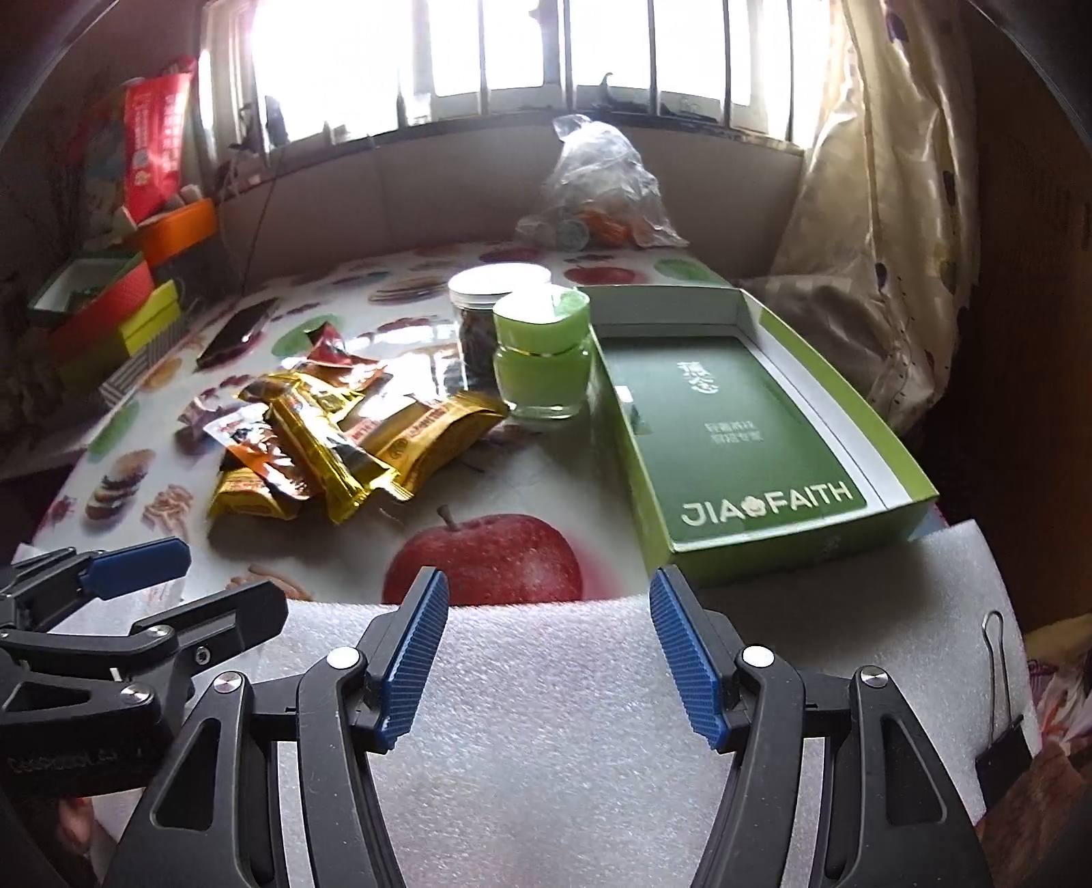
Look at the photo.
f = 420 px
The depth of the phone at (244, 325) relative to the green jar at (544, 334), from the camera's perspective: farther.
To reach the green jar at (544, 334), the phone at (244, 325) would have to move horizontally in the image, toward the right.
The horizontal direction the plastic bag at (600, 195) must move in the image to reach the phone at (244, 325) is left.
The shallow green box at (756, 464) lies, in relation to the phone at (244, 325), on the right side of it in the image.
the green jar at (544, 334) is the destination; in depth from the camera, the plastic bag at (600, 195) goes closer
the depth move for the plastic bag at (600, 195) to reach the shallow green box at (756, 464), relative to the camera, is closer
